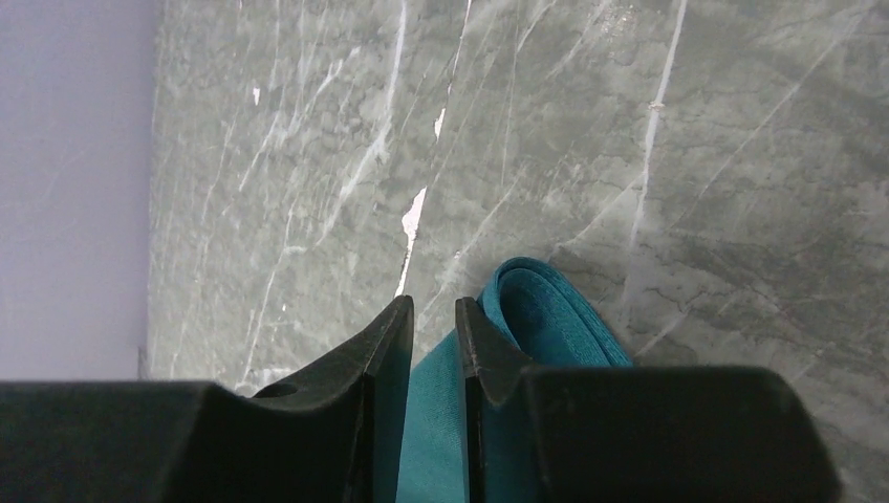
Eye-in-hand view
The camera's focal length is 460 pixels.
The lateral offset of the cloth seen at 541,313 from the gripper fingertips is 0.031 m right.
